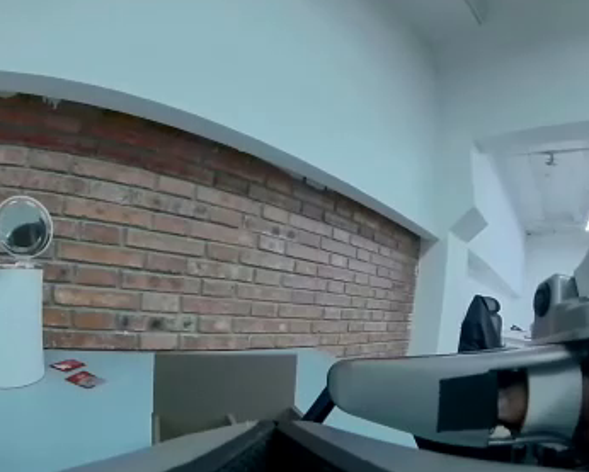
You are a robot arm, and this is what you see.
Seen from the camera, the spot at <462, 307> lies at a depth of 1.53 meters.
The distance from the camera to the spot at <152, 186> is 0.67 meters.
Measured from the camera, the spot at <489, 258> sits behind the spot at <245, 130> by 1.37 meters.
